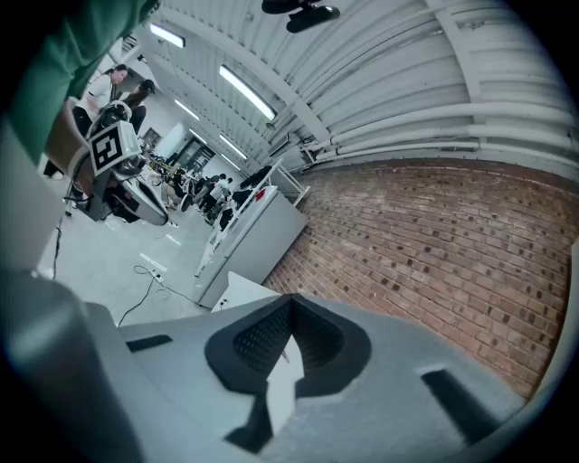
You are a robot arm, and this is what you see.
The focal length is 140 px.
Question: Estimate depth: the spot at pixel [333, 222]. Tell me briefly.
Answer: Approximately 1.3 metres.

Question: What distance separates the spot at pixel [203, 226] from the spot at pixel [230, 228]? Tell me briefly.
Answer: About 2.3 metres, straight-line.

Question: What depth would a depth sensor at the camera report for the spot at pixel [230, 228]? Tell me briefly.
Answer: 1.6 metres, roughly.

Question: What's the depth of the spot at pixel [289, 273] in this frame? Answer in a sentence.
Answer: It's roughly 1.4 metres from the lens.

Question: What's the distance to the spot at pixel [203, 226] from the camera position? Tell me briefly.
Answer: 3.3 metres from the camera.

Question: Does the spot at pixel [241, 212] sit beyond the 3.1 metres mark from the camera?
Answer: no

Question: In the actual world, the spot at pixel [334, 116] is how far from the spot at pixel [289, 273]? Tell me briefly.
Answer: Best guess: 2.1 metres.

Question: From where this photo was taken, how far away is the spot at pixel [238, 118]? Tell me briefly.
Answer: Estimated at 2.9 metres.

